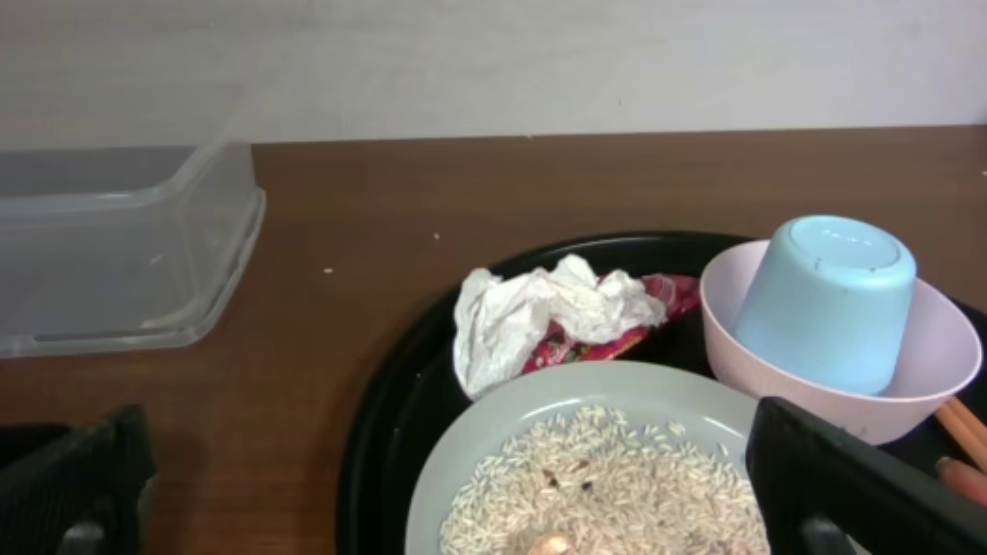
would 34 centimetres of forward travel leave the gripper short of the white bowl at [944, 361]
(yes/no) no
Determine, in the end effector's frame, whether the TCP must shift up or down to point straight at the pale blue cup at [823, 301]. For pointing at the pale blue cup at [823, 301], the required vertical shift in the gripper frame is down.
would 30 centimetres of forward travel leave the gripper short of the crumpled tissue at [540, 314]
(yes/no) no
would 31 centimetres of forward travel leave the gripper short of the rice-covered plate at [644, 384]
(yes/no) no
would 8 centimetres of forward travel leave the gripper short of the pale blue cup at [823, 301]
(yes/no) yes
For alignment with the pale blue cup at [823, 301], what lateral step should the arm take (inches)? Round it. It comes to 6 inches to the right.
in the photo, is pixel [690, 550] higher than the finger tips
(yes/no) No.
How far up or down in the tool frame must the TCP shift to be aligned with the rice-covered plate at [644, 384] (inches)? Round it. Move 5 inches down.
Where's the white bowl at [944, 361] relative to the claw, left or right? Confirmed: right.
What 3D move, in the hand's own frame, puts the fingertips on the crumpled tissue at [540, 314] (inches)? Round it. Move the gripper 2 inches to the right, 5 inches down and 8 inches forward.
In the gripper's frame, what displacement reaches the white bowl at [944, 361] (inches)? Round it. The fingertips will meet the white bowl at [944, 361] after a gripper-frame move of 9 inches to the right, 4 inches down and 6 inches forward.
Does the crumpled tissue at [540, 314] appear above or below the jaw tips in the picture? In the picture, the crumpled tissue at [540, 314] is above the jaw tips.
